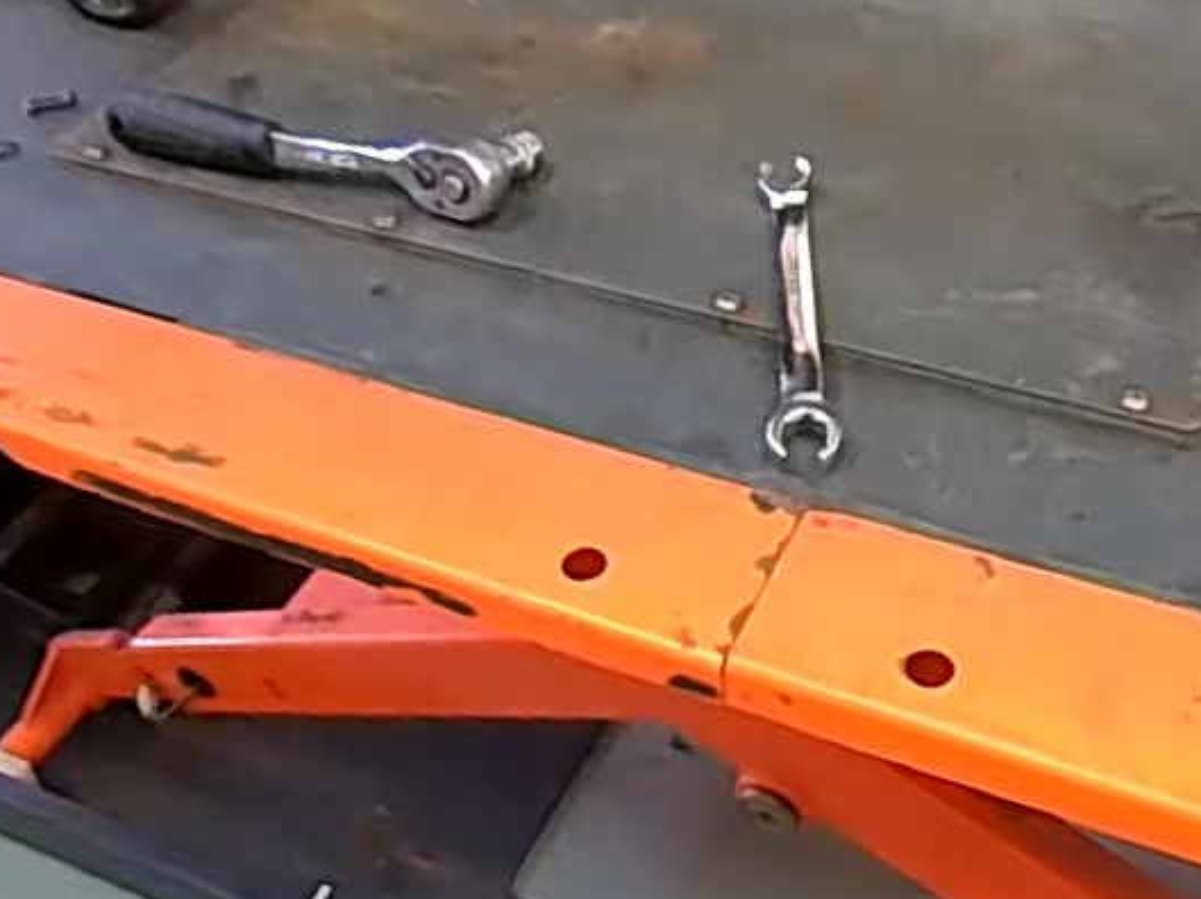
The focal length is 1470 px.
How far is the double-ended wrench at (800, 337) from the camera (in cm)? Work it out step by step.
Opposite edges: (772, 166), (808, 475)
Actual size parallel to the image plane ≈ 11.5 cm
Size in the image = sqrt((808 - 772)^2 + (475 - 166)^2) = 311 px
Distance = focal length * actual size / size in the image = 1470 * 11.5 / 311 = 54.4 cm
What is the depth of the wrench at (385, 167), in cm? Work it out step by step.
Opposite edges: (105, 129), (541, 175)
Actual size parallel to the image plane ≈ 18.4 cm
Size in the image = sqrt((541 - 105)^2 + (175 - 129)^2) = 438 px
Distance = focal length * actual size / size in the image = 1470 * 18.4 / 438 = 61.8 cm
